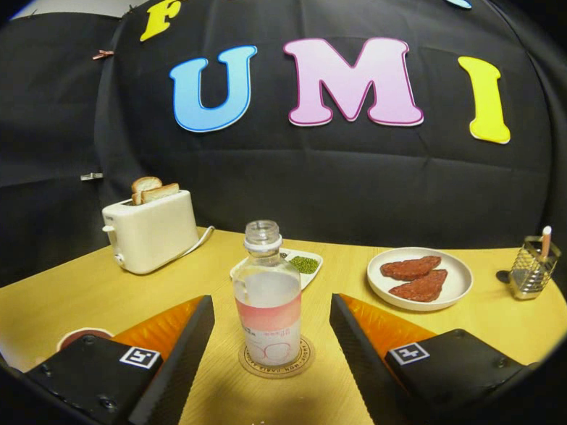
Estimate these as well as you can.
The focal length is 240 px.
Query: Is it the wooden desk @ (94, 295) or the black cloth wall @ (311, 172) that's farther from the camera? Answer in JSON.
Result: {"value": "black cloth wall"}
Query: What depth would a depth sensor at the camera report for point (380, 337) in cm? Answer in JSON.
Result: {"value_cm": 9.0}
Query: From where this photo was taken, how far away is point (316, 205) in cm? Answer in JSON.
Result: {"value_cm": 58.5}
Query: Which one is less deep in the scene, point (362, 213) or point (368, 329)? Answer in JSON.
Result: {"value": "point (368, 329)"}
